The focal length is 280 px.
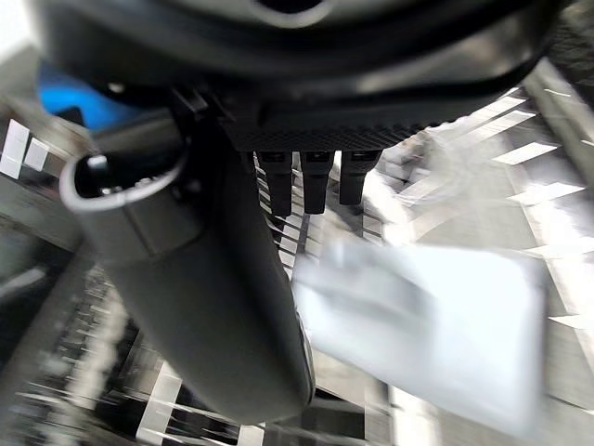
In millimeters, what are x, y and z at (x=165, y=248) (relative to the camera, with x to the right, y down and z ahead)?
(-25, 4, 51)

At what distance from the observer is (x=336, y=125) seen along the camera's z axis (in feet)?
0.216

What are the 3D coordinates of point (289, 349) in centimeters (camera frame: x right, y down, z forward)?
(-0.3, 3.5, 8.0)

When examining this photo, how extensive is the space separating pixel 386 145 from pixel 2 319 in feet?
0.974

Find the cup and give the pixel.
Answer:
[422, 330]

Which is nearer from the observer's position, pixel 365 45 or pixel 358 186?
pixel 365 45

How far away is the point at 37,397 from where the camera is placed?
0.688 feet

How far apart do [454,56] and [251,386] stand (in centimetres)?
9.0

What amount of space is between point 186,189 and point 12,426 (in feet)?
0.917

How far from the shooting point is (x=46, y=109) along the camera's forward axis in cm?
4.7

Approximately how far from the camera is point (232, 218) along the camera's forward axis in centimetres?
5.7

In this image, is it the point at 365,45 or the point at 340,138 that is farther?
the point at 340,138

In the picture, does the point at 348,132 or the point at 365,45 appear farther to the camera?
the point at 348,132

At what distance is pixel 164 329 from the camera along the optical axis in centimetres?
6.0

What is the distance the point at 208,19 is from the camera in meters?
0.041

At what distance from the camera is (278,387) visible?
0.084m

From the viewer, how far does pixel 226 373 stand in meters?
0.072

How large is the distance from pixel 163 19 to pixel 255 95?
0.017 metres
